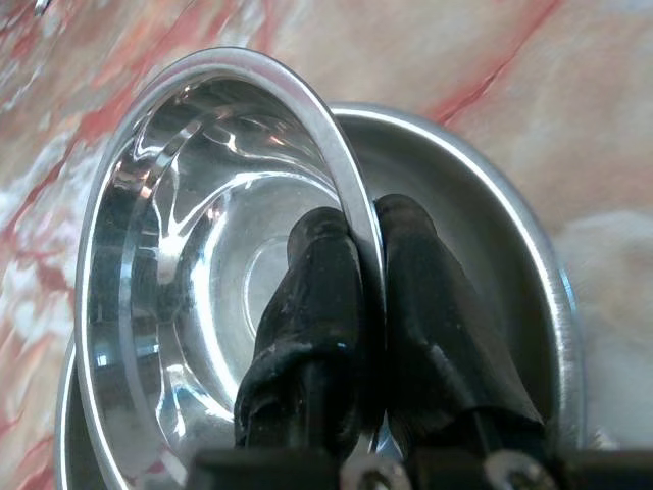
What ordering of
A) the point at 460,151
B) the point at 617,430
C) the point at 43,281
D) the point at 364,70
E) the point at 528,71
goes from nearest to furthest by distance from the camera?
1. the point at 617,430
2. the point at 460,151
3. the point at 528,71
4. the point at 364,70
5. the point at 43,281

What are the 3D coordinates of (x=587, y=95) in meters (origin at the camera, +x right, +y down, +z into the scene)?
(0.092, -0.052, 0.144)

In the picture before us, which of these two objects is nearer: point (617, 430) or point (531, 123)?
point (617, 430)

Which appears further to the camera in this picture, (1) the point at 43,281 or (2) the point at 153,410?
(1) the point at 43,281

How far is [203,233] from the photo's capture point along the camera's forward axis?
0.153 m

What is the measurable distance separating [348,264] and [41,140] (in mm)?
394

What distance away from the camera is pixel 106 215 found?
145 millimetres

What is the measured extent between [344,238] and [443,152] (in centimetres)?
7.4

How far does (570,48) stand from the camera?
15.5 cm

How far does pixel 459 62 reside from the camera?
17.5cm

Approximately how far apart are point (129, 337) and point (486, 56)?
17.9 cm

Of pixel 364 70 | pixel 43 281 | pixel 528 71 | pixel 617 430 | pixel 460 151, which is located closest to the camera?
pixel 617 430

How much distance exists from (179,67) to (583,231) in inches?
4.93

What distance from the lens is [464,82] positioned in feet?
0.558

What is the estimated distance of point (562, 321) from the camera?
0.106 metres

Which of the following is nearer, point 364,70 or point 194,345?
point 194,345

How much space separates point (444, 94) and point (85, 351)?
0.555 ft

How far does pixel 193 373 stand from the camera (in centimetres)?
14.8

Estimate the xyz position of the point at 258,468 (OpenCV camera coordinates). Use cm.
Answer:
(-0.8, 2.8, 5.1)

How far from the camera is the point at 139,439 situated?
0.440ft

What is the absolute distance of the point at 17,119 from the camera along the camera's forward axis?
0.400 metres

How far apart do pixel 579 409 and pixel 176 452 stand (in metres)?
0.118

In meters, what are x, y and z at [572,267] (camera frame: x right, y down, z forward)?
(0.073, 0.008, 0.121)
